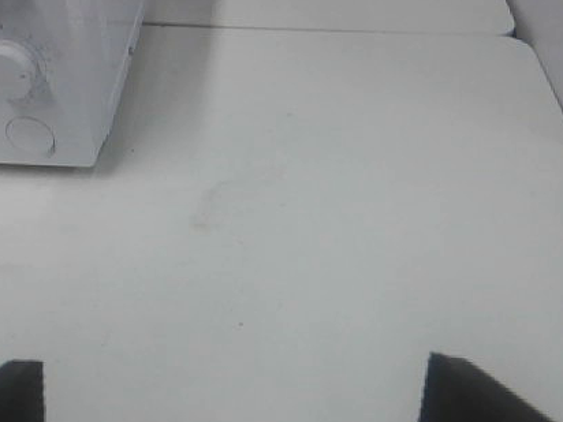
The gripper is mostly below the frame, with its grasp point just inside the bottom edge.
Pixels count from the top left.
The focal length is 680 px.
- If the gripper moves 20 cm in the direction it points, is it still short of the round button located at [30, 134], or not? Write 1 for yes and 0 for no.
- 1
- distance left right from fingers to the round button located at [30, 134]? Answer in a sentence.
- Compared with the fingertips, the round button located at [30, 134] sits off to the side by 14.4 cm left.
